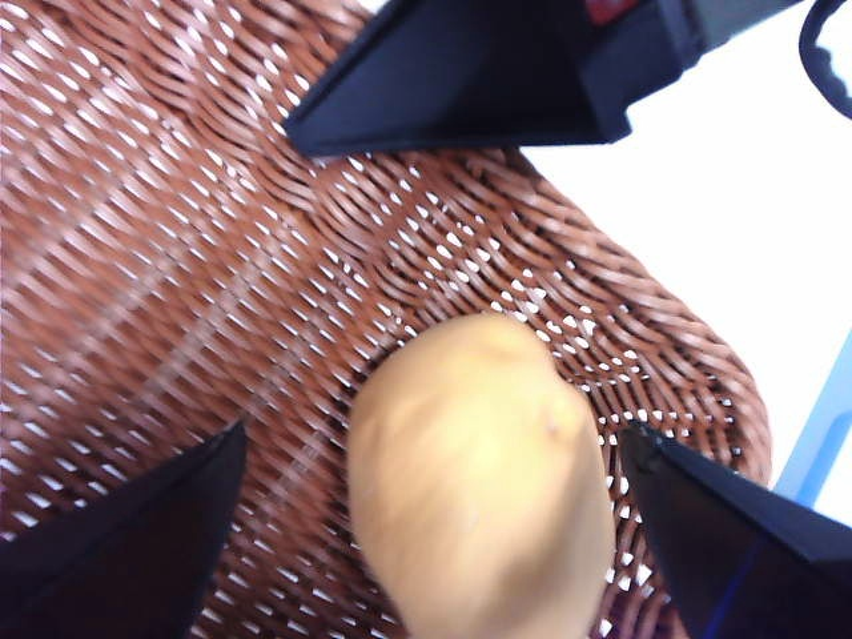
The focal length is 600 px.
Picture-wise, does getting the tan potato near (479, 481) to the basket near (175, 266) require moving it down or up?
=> up
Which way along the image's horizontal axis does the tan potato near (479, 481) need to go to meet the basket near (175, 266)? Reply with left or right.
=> left
